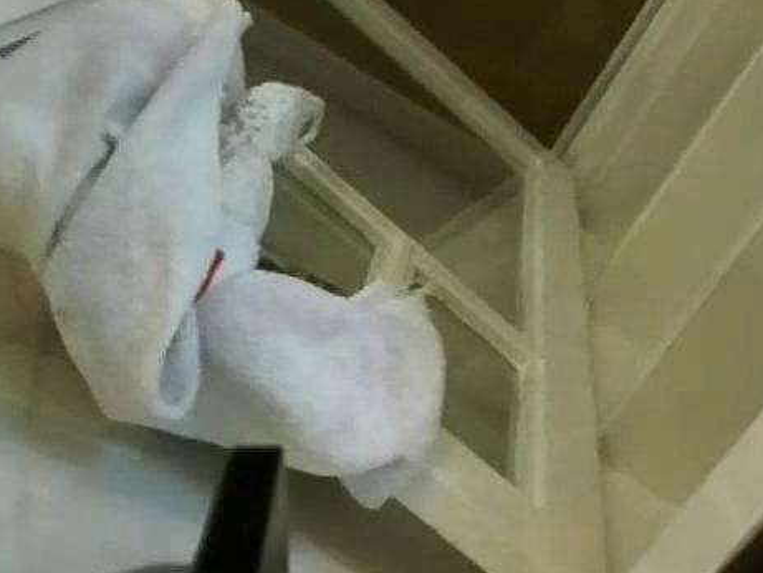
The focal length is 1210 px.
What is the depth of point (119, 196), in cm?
55.0
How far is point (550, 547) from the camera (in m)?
0.63
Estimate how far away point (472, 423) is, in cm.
72.6
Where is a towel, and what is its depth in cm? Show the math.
Pixel: (121, 144)
Endpoints: (58, 18), (368, 502)
Apparent size = √((368 − 58)² + (502 − 18)²) = 575 px
Physical size ≈ 28.3 cm
Distance from the camera = focal length × physical size ÷ apparent size = 1210 × 28.3 ÷ 575 = 59.6 cm
